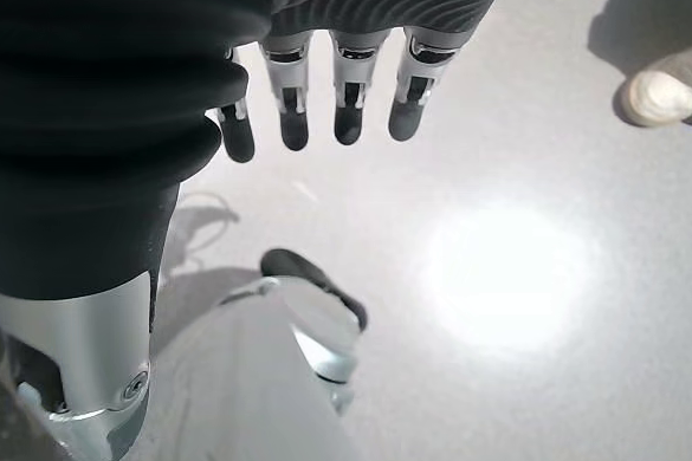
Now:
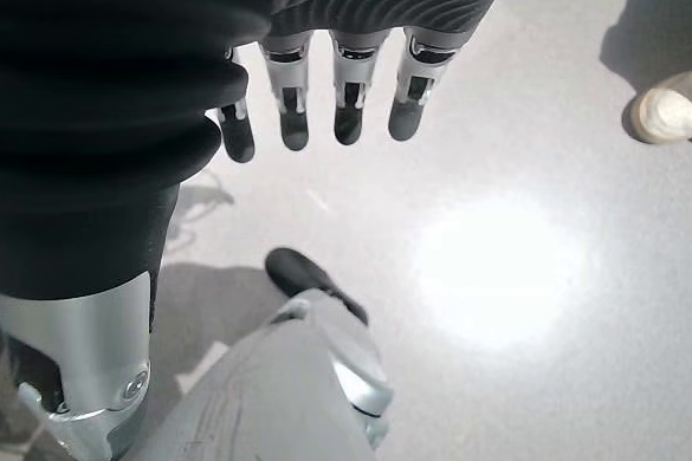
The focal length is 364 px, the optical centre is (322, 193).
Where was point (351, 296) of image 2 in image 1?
[350, 293]
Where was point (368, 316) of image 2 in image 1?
[367, 313]
